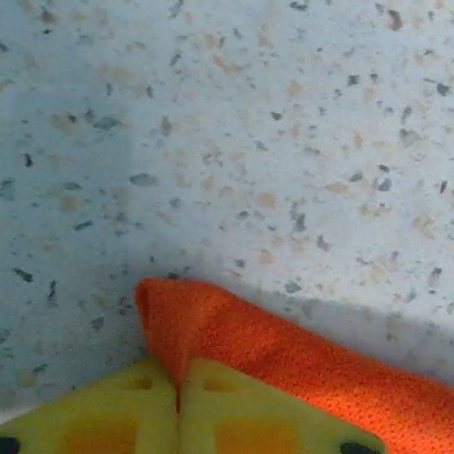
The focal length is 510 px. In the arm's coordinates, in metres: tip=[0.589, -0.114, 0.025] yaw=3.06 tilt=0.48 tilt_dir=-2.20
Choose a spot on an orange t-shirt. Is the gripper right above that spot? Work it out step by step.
Orange t-shirt: at (367, 402)
Where the gripper would land: (170, 372)
Offset right in the picture: about 0.039 m
Offset up in the picture: about -0.007 m
Picture right, in the arm's axes = (cos(yaw), sin(yaw)) = (cos(3.06), sin(3.06)) = (-0.997, 0.082)
Picture up, in the arm's axes = (-sin(yaw), cos(yaw)) = (-0.082, -0.997)
Move = offset right * picture right + offset up * picture up = 0.039 * (-0.997, 0.082) + (-0.007) * (-0.082, -0.997) = (-0.038, 0.010) m
New position = tip + move = (0.589, -0.114) + (-0.038, 0.010) = (0.551, -0.104) m
Distance to move = sqrt((-0.038)^2 + 0.010^2) = 0.039 m
Lined up (within 0.02 m)? 0.039 >= 0.02, so no
